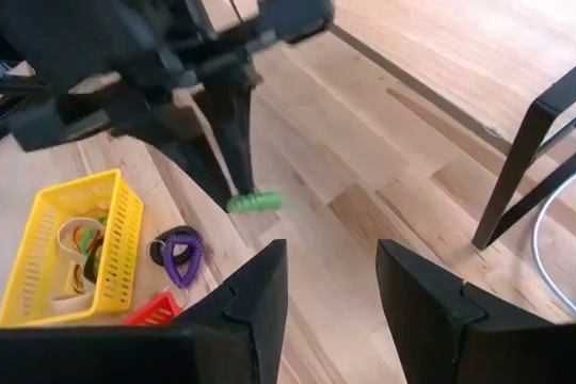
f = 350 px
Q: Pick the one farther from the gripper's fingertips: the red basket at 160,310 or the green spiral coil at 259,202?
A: The red basket
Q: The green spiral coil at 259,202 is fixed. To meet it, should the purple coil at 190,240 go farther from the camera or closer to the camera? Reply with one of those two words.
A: Closer
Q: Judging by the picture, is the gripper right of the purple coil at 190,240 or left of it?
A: Right
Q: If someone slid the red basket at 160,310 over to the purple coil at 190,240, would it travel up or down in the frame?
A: Up
